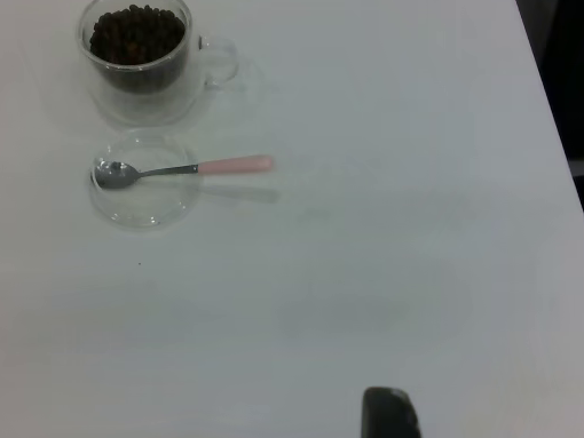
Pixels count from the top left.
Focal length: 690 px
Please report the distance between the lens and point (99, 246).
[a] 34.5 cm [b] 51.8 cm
[b]

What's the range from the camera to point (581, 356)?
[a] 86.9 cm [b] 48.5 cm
[b]

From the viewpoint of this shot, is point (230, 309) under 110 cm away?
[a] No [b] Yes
[b]

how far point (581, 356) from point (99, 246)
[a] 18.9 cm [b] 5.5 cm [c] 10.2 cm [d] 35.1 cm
[d]

